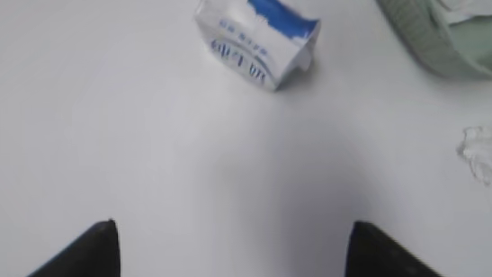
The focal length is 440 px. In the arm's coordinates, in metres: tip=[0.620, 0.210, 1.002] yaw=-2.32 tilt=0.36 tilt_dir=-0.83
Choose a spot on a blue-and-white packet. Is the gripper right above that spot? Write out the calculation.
Blue-and-white packet: at (256, 28)
Going straight down, the gripper lands at: (218, 172)
Error right in the picture ≈ 0.019 m
Error up in the picture ≈ 0.091 m
Picture right, in the arm's axes = (cos(yaw), sin(yaw)) = (cos(-2.32), sin(-2.32)) = (-0.681, -0.732)
Picture up, in the arm's axes = (-sin(yaw), cos(yaw)) = (0.732, -0.681)
Move = error right × picture right + error up × picture up = 0.019 × (-0.681, -0.732) + 0.091 × (0.732, -0.681) = (0.054, -0.076) m
Target = tip + move = (0.620, 0.210) + (0.054, -0.076) = (0.674, 0.134) m
Distance to move = √(0.054² + (-0.076)²) = 0.093 m
Lined up (within 0.02 m)? 0.093 ≥ 0.02, so no
